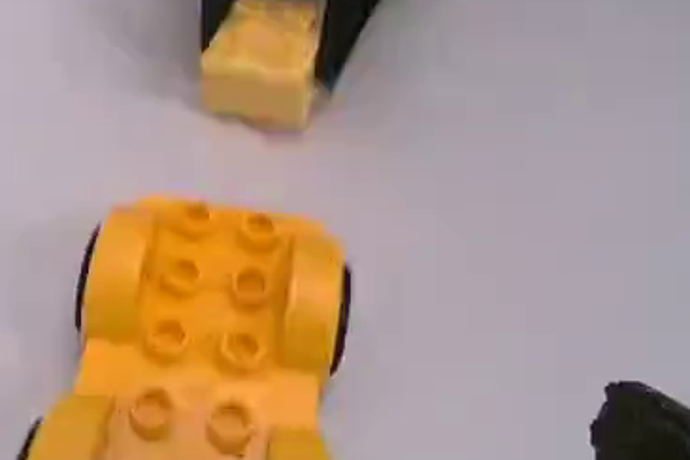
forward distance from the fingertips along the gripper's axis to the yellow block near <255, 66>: 136 mm
